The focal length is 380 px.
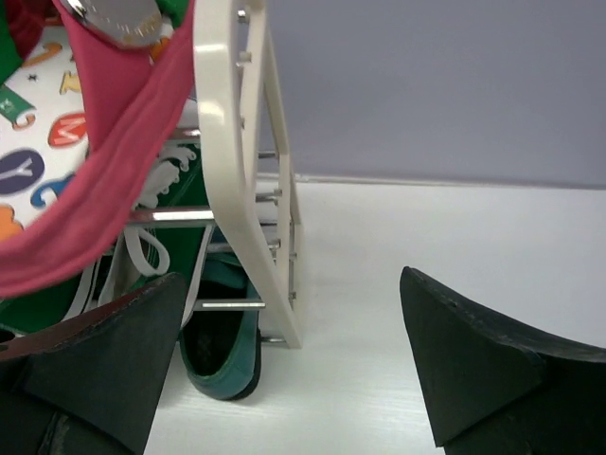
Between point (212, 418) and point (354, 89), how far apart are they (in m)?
0.45

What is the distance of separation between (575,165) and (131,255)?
594mm

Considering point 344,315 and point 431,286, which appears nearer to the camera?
point 431,286

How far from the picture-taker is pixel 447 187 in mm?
600

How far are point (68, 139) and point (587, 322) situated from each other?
1.962 ft

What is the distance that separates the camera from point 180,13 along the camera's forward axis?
206mm

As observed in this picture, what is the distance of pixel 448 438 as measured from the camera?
101 millimetres

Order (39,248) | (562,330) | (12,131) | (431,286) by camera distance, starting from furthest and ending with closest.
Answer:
(562,330) → (12,131) → (39,248) → (431,286)

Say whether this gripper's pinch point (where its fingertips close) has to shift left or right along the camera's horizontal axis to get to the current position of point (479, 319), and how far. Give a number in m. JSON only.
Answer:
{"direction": "right", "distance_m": 0.048}

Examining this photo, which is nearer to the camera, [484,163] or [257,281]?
[257,281]

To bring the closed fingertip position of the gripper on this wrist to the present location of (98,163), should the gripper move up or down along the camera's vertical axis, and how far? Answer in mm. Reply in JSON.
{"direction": "up", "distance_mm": 49}

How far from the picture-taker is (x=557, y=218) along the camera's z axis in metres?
0.56

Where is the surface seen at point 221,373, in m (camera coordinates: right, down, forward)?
(-0.082, 0.139, 0.364)

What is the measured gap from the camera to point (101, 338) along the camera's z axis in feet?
0.29

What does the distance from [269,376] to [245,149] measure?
371 millimetres

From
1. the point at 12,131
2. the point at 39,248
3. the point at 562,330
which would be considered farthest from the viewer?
the point at 562,330

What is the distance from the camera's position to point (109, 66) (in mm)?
166

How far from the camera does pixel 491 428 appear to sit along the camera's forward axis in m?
0.08

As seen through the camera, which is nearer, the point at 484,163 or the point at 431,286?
the point at 431,286

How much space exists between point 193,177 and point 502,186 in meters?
0.49

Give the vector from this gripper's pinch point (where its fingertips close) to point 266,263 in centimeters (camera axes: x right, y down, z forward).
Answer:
(-1.9, 0.1, 8.4)

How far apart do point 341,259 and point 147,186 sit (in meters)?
0.33

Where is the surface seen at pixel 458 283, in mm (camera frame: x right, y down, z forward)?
(216, 75, 524)

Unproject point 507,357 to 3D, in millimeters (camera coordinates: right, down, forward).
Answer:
(39, 24, 71)

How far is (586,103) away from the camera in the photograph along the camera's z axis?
44.3 cm

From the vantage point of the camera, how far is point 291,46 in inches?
16.75

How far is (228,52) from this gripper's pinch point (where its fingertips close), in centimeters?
9.9
